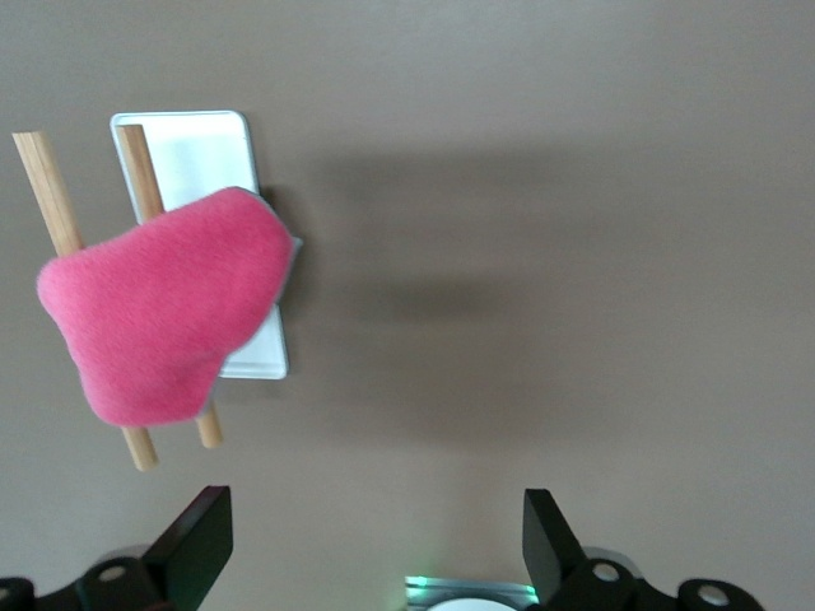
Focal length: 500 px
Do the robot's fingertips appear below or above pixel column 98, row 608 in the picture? above
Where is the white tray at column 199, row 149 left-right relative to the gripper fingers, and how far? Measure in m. left by 0.155 m
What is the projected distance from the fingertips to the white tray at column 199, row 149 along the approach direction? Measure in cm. 23.2 cm
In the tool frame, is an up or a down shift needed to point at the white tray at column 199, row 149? up
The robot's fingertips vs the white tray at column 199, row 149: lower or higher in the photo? lower
